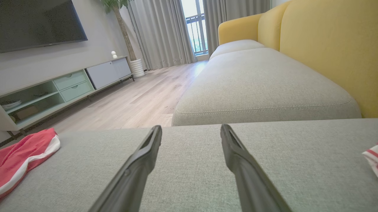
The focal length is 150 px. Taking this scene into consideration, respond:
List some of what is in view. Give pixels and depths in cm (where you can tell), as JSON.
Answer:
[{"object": "TV cabinet", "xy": [67, 83], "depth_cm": 177.8}, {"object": "garment", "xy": [24, 150]}, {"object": "red-and-white striped cloth", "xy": [371, 159]}]

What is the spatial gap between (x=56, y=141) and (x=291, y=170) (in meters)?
0.506

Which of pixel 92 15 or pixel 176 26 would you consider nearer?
pixel 92 15

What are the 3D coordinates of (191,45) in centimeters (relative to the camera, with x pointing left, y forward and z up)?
(-6.6, 338.3, 168.1)

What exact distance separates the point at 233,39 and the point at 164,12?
186.2 centimetres

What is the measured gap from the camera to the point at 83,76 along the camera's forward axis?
1965 millimetres

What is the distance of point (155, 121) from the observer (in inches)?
47.49

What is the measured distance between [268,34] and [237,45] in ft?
1.041

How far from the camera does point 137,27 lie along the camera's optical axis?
3.444m

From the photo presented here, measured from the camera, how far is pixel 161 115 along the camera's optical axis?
1.286m

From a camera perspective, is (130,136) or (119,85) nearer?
(130,136)

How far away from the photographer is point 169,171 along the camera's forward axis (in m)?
0.209

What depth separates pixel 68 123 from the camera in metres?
1.619

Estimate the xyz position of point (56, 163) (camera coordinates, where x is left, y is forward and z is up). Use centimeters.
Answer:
(27.6, 29.3, -9.6)

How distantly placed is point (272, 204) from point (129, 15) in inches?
169.95

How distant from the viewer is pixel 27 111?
1.521m

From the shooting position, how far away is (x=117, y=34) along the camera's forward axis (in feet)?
9.779

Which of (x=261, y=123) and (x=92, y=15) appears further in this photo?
(x=92, y=15)
